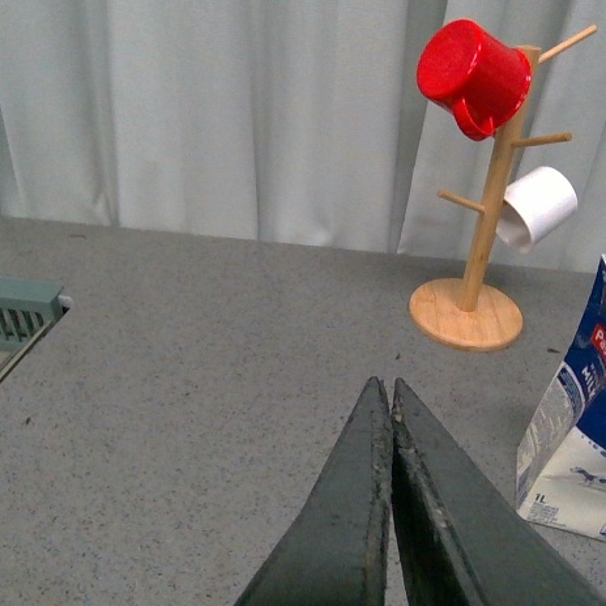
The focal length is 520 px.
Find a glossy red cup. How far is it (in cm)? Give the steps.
Position in the image: (469, 73)
Edges: (433, 36), (514, 112)
Size in pixels = √((514 − 433)² + (112 − 36)²) = 111 px
Physical size ≈ 9.1 cm
Depth = focal length × physical size ÷ size in pixels = 520 × 9.1 ÷ 111 = 42.6 cm
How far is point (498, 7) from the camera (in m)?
0.54
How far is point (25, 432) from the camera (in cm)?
43.3
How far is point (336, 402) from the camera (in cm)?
48.2
